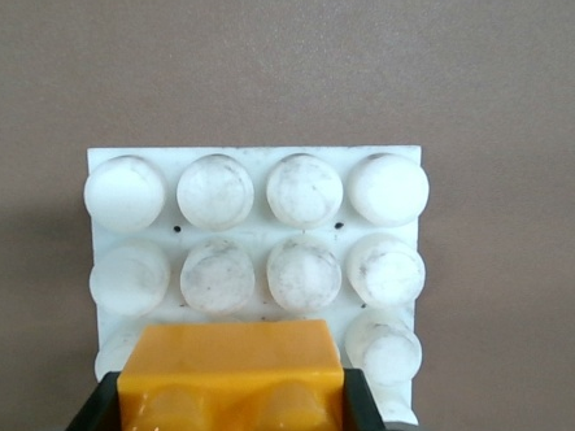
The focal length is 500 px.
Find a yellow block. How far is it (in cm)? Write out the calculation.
Location: (235, 412)
Edges: (121, 417), (342, 412)
Size in pixels = √((342 − 121)² + (417 − 412)²) = 221 px
Actual size ≈ 6.1 cm
Distance from the camera = focal length × actual size / size in pixels = 500 × 6.1 / 221 = 13.8 cm
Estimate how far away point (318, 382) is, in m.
0.140
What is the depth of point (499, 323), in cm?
21.1
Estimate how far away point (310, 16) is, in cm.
18.8
